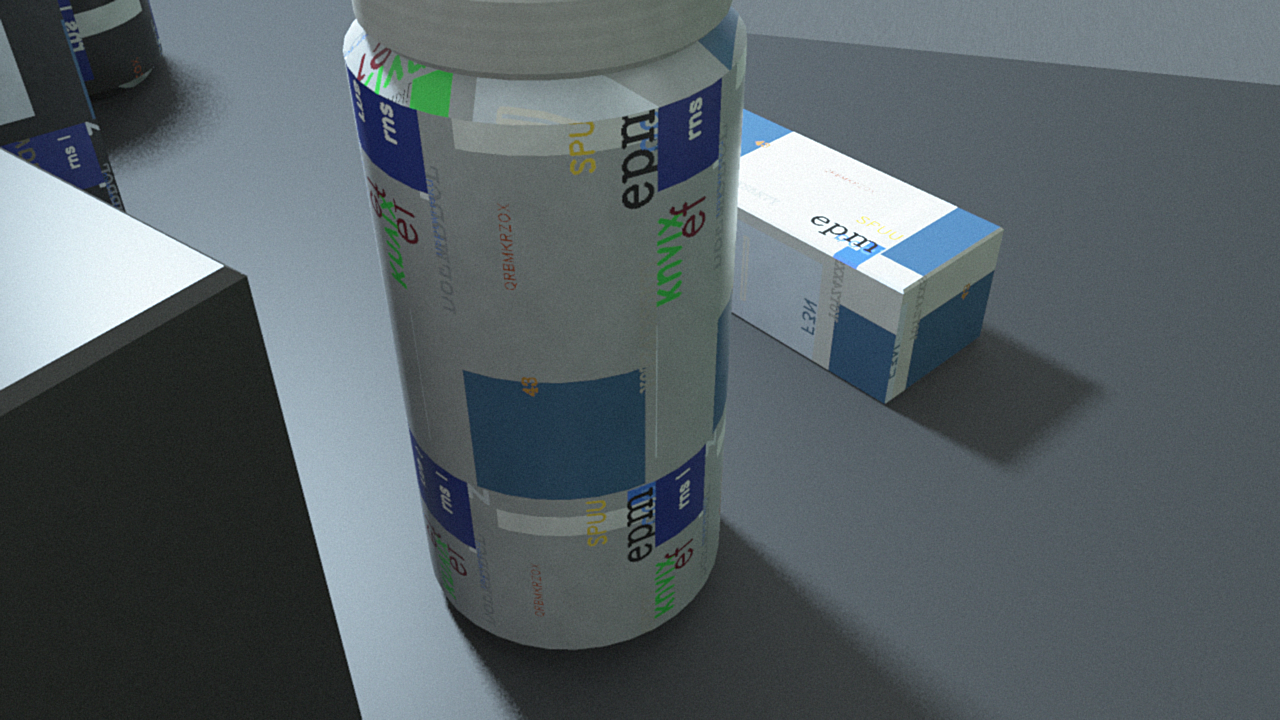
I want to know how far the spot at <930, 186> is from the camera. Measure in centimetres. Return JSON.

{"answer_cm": 42.4}

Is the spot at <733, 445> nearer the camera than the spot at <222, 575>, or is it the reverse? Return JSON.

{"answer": "spot at <222, 575>"}

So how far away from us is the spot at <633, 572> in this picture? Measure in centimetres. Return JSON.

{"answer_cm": 24.6}

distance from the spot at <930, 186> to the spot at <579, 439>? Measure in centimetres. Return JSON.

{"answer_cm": 25.0}

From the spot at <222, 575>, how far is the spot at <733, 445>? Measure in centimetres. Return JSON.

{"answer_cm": 15.9}

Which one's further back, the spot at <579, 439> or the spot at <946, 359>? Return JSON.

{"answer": "spot at <946, 359>"}

